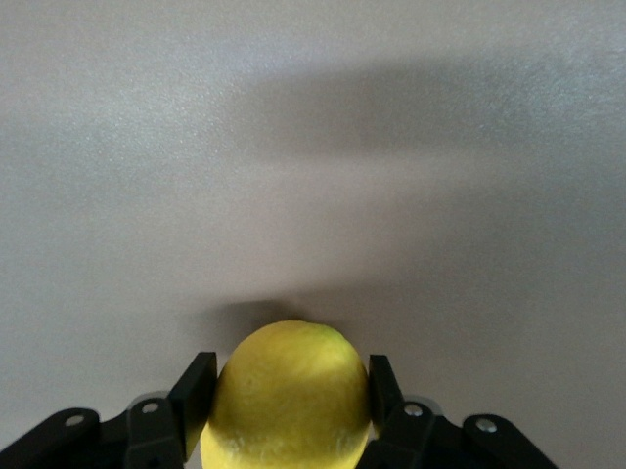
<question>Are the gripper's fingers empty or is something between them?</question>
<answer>Something is between them</answer>
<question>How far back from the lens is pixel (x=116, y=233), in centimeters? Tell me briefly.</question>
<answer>Depth: 16.2 cm.</answer>
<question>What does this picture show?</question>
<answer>A black two-fingered gripper with a yellow fruit, which looks like a lemon, between its fingers against a plain grey surface.</answer>
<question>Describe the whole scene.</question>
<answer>A yellow, lemon-like fruit sits between two black gripper fingers at the bottom of the view. Behind it is a plain, slightly shiny grey surface with soft shadows and patches of light. Nothing else is in view.</answer>
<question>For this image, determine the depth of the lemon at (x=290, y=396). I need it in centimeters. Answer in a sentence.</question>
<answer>That's 11.9 cm.</answer>
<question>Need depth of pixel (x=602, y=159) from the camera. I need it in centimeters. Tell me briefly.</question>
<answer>Roughly 15.1 cm.</answer>
